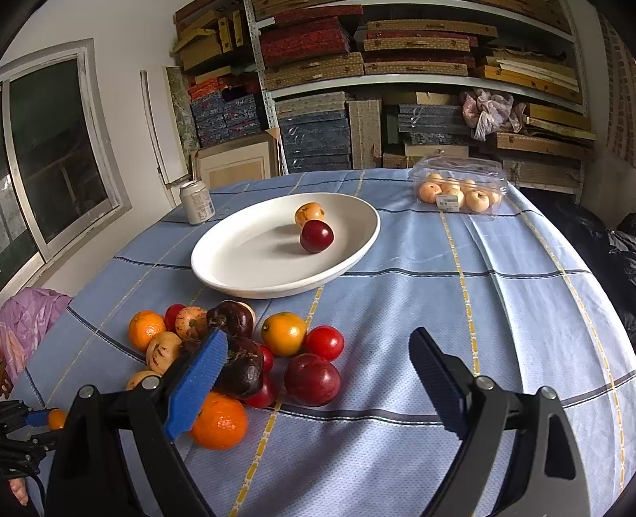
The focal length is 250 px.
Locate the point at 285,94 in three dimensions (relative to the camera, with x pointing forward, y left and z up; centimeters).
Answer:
(117.2, 17.9, 89.9)

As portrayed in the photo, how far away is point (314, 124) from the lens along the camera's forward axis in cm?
125.8

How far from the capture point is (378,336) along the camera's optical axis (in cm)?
20.8

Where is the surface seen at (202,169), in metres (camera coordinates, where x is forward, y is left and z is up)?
(1.452, 0.750, 0.583)

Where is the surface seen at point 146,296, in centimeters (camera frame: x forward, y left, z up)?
(31.6, 25.9, -5.5)

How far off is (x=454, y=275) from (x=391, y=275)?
0.07 metres

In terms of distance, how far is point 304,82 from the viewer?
3.591ft

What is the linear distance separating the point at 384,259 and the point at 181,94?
179.6 centimetres

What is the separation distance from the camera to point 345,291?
0.27 m

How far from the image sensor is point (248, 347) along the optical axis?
0.16m

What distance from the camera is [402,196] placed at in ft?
1.47

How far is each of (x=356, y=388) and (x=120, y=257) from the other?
1.771ft

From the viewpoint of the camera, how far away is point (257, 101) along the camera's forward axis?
4.219 ft

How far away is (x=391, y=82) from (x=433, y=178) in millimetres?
1079

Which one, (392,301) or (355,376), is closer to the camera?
(355,376)

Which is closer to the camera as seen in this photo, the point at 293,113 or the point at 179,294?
the point at 179,294

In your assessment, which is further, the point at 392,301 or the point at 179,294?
the point at 179,294

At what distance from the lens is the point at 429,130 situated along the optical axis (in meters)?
1.08

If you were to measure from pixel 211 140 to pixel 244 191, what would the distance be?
1.20m

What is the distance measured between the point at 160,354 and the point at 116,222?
1343mm

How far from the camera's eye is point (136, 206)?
1.19 meters

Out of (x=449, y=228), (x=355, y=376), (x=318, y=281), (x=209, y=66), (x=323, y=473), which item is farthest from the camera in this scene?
(x=209, y=66)

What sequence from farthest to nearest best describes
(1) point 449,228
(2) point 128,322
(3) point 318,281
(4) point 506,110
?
(4) point 506,110
(1) point 449,228
(2) point 128,322
(3) point 318,281
